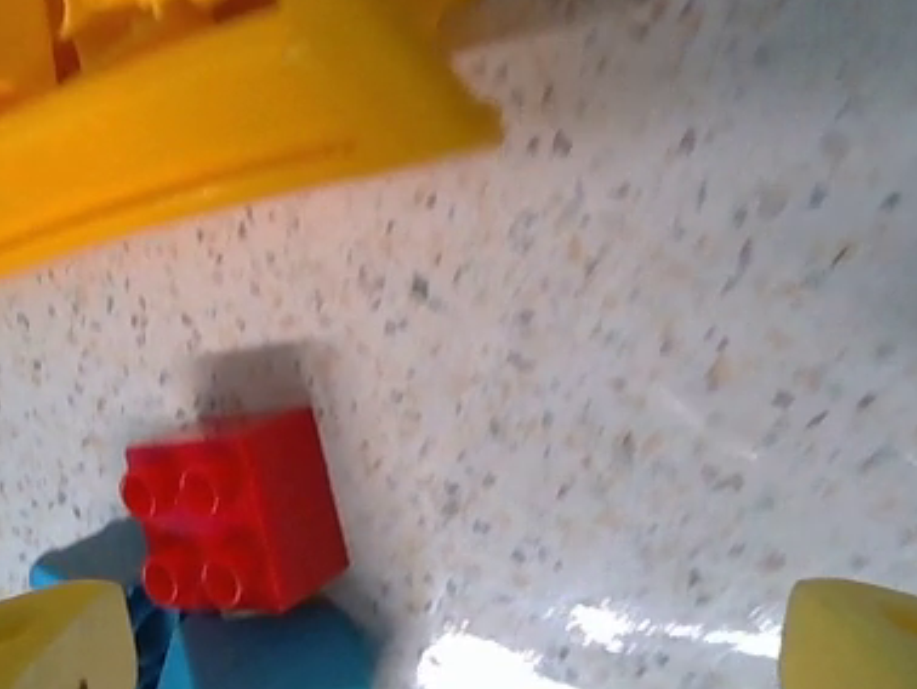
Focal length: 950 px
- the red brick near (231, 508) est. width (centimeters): 4
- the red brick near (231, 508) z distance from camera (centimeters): 16
